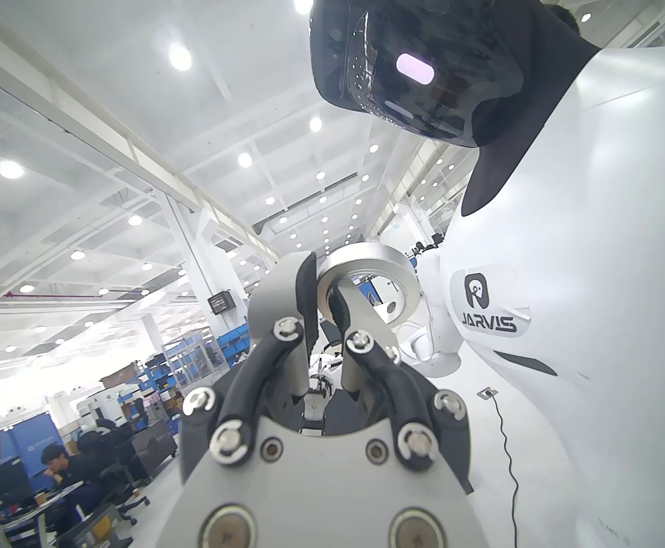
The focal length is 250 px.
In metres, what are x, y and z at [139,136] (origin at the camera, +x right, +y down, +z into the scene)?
(-3.206, -2.450, 4.109)

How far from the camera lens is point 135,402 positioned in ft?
13.017

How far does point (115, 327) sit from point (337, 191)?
25.397 ft

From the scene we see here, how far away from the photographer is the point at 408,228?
818.5cm

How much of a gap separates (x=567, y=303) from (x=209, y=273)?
6.518 metres

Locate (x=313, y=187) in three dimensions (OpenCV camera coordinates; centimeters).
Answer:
(-34.2, -277.4, 761.6)

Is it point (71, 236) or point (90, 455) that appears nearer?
point (90, 455)

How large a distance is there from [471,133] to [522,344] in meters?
0.213

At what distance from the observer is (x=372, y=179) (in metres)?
8.200

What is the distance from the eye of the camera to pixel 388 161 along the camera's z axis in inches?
302.37

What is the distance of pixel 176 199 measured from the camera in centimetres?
511.3

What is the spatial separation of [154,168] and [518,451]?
580.7 cm

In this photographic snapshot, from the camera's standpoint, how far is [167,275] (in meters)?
6.965

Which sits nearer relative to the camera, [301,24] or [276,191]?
[301,24]

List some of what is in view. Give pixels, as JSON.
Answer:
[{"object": "large metal ring", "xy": [363, 258]}]

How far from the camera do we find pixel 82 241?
508.4cm

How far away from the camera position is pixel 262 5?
318.7cm

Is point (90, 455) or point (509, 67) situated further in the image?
point (90, 455)
